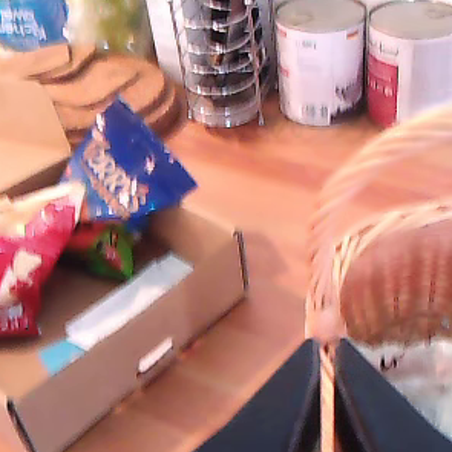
Query: Someone sees this photo directly on a screen. Which half, left or right, should they look at to find the blue packet at (129, 172)?
Result: left
Query: Which border of the image, left or right, is nearer to the blue packet at (129, 172)?
Result: left
